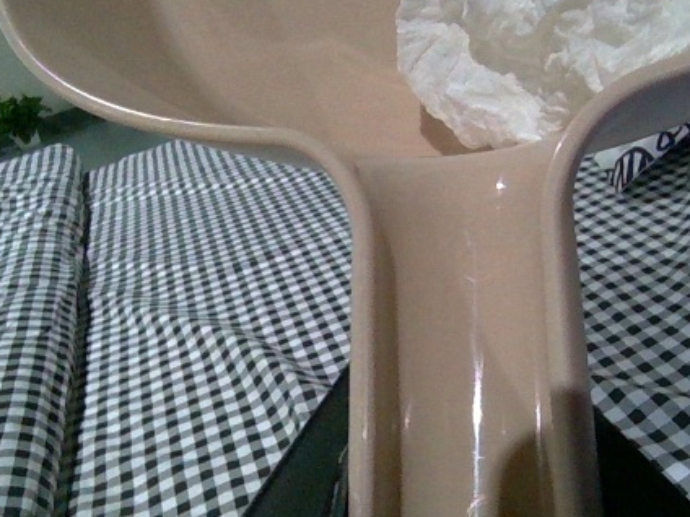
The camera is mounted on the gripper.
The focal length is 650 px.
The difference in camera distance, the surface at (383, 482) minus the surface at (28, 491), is -43.1 cm.
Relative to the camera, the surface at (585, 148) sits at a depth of 7.9 cm.
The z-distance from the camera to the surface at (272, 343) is 69.4 cm.
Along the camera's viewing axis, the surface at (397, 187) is 9.5 cm out.
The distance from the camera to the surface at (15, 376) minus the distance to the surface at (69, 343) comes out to -11.4 cm.
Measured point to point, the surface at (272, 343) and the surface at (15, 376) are 24.1 cm apart.
